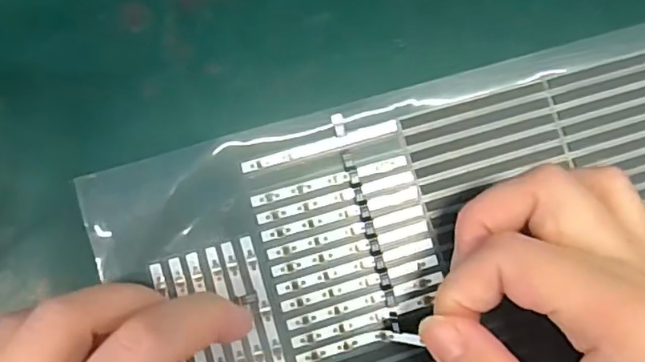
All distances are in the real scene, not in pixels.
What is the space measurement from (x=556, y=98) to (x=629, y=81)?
33mm

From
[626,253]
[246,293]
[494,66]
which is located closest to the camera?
[626,253]

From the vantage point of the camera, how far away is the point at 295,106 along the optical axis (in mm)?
218

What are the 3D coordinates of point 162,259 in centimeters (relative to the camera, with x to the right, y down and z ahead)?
(-5.7, 2.8, 20.5)

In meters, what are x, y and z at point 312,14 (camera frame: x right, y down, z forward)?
(-0.004, -0.063, 0.221)

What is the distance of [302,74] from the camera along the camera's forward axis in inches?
8.66

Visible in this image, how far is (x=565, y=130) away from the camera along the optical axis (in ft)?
0.762

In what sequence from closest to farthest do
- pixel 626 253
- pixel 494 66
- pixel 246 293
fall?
pixel 626 253, pixel 246 293, pixel 494 66

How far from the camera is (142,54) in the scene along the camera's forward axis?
0.692 feet

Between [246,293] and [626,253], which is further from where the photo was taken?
[246,293]

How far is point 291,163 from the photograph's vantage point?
21.5 centimetres

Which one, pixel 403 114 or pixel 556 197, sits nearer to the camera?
pixel 556 197

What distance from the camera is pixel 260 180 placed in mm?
213

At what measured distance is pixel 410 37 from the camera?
0.753 ft

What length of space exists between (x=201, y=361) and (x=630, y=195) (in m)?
0.159

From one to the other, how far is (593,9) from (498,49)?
0.143ft

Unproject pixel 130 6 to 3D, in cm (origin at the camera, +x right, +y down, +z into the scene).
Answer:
(-7.1, -6.4, 21.2)

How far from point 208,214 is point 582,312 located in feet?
0.410

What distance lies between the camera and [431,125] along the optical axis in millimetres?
226

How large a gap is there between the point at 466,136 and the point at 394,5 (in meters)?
0.059

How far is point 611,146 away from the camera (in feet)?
0.769

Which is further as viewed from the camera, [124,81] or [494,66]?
[494,66]

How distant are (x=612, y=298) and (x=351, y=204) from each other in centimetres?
9.0
